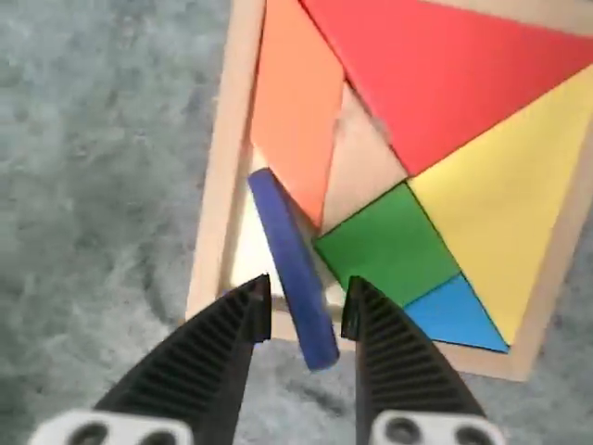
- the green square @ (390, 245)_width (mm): 36
